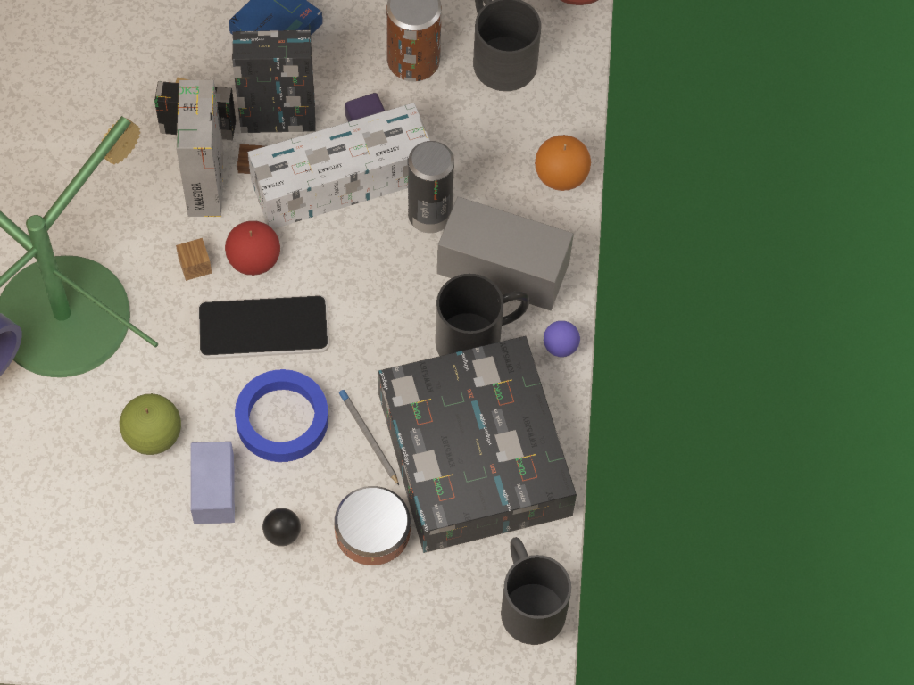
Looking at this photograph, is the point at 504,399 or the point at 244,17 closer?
the point at 504,399

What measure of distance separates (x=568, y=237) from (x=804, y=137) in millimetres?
1254

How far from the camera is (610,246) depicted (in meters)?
3.68

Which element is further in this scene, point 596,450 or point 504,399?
point 596,450

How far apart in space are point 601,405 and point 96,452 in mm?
1166

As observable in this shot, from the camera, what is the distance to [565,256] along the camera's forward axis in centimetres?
262.5

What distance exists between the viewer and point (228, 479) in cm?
251.7

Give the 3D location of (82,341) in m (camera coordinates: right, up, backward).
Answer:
(-0.434, 0.002, -2.624)

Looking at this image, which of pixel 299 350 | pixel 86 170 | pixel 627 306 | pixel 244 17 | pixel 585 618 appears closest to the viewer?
pixel 86 170

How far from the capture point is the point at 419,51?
2741 mm

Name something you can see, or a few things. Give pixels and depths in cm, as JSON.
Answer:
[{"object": "pencil", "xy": [369, 435], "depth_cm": 258.7}, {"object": "can", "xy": [430, 185], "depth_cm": 260.7}]

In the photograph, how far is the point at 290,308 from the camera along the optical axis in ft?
8.71

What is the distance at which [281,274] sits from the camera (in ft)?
8.81

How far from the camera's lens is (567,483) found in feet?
8.21

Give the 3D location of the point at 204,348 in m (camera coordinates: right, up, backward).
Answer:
(-0.293, -0.007, -2.630)

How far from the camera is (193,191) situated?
2660 millimetres

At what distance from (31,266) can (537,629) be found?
2.445 ft

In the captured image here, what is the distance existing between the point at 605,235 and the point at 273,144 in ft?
3.65
